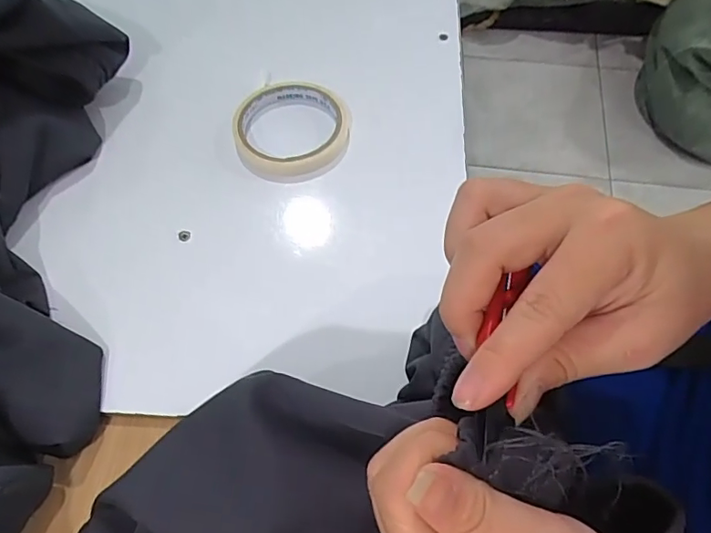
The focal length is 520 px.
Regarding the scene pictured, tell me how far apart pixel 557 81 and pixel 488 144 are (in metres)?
0.30

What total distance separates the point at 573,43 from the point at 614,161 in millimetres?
446

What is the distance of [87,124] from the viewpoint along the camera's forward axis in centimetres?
42.3

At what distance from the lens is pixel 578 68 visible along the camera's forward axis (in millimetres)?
1516

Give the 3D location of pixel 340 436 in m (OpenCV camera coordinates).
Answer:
(-0.007, 0.083, 0.254)

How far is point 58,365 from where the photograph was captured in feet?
1.09

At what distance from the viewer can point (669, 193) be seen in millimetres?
1313

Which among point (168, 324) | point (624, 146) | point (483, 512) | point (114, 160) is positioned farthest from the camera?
point (624, 146)

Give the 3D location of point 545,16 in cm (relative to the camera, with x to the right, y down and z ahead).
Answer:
(55.9, -73.4, 152.5)

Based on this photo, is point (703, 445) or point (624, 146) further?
point (624, 146)

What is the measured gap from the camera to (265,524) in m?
0.24

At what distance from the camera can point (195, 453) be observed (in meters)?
0.25

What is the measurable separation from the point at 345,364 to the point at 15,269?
0.24m

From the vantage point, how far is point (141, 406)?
1.102ft

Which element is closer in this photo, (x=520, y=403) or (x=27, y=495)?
(x=520, y=403)

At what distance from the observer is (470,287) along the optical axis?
0.19 m

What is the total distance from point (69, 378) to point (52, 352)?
0.067 feet

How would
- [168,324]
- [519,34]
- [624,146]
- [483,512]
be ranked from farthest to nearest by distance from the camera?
[519,34], [624,146], [168,324], [483,512]

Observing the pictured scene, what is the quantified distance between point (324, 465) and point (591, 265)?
15.1 centimetres

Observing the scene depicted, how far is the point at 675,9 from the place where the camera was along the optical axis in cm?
133.9

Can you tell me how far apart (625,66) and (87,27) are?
5.004 ft

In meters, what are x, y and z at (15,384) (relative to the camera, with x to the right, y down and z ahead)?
(-0.207, 0.072, 0.315)
